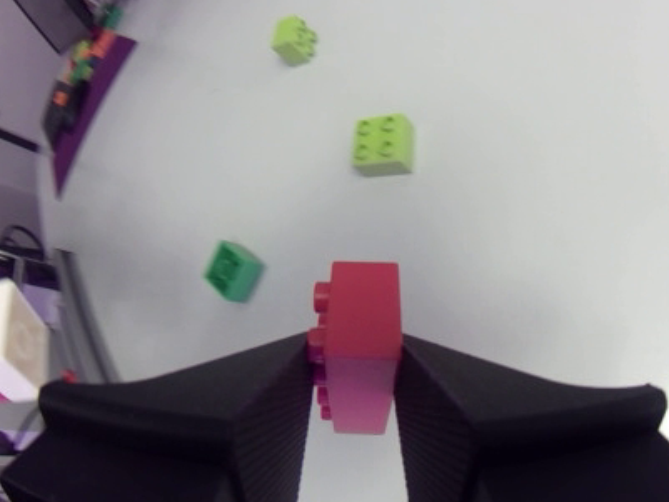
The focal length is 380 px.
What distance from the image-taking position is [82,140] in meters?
0.607

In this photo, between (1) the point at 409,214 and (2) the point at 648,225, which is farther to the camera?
(1) the point at 409,214

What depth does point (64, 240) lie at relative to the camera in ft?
1.801

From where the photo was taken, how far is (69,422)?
0.042m

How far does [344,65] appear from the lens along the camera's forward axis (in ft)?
0.864

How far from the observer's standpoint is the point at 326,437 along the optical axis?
8.36 inches

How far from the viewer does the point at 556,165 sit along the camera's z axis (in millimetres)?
171

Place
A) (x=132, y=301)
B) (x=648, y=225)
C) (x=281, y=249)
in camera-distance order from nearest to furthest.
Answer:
(x=648, y=225)
(x=281, y=249)
(x=132, y=301)

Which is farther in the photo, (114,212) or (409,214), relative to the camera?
(114,212)

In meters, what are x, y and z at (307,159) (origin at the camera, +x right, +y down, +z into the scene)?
(-0.019, -0.064, 0.262)

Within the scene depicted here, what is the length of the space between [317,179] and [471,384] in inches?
8.06

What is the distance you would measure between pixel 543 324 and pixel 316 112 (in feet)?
0.684

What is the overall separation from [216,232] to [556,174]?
25.0cm

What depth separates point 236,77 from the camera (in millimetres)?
336

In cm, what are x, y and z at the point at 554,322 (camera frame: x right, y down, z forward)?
(10.5, 3.5, 15.9)

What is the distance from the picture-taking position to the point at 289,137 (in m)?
0.276

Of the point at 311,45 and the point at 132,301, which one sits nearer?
the point at 311,45

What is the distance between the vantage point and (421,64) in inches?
8.96

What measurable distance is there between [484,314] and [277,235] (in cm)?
14.8

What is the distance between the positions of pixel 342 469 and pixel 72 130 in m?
0.852

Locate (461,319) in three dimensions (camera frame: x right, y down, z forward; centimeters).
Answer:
(6.4, 3.5, 18.5)

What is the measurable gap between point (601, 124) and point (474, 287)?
115mm

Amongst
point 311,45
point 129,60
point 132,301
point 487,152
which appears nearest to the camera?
point 487,152
